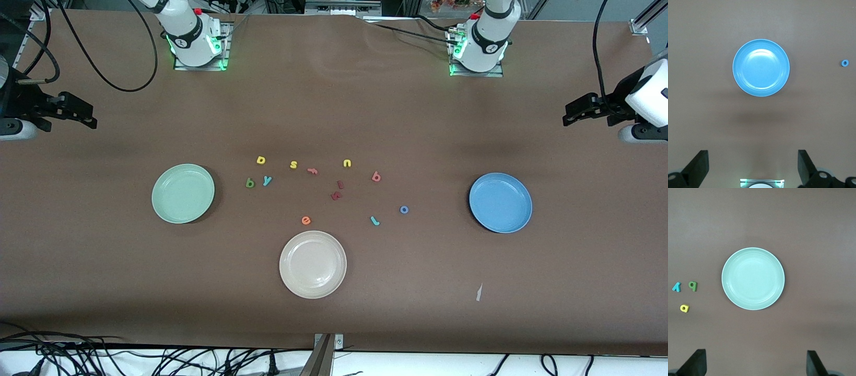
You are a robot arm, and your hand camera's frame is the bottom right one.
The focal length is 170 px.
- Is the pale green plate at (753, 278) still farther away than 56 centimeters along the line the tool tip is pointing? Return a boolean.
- False
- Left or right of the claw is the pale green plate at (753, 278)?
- I'd say left.
